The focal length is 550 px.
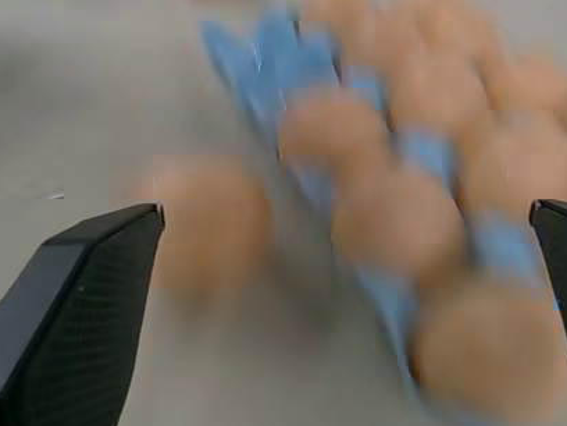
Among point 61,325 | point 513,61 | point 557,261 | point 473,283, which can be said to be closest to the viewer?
point 61,325

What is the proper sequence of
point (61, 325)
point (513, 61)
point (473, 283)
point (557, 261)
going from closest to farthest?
point (61, 325) → point (557, 261) → point (473, 283) → point (513, 61)

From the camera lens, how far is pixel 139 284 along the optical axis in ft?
0.30

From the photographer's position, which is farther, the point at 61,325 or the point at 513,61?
the point at 513,61

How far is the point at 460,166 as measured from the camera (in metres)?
0.20

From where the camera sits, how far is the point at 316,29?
10.97 inches

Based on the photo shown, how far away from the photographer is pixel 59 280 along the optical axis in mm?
69

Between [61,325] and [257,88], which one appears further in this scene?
[257,88]

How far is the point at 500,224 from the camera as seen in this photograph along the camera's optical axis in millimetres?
176

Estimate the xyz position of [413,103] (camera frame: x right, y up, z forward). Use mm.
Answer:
(51, 43, 213)

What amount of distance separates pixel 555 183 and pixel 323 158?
0.08 meters

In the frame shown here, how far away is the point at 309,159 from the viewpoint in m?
0.20

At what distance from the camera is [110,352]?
7.9cm

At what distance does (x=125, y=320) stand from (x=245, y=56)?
0.19m

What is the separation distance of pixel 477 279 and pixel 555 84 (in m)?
0.10

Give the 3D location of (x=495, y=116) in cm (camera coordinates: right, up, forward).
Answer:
(8.5, 3.9, 21.4)

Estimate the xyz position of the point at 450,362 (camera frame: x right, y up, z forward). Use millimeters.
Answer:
(44, -39, 144)

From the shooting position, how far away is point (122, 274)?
8.5 cm

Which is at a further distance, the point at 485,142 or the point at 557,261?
the point at 485,142

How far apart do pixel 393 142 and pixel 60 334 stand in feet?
0.53

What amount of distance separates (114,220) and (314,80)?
17.0 cm

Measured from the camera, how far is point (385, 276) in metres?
0.16

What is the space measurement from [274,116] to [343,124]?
0.04 meters
